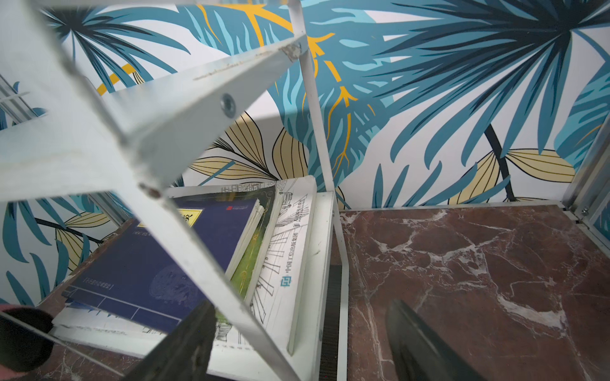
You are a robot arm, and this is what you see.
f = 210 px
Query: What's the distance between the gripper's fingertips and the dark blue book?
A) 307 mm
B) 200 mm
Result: B
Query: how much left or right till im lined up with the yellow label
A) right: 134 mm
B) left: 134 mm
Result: B
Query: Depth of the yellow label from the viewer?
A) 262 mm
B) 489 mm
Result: A
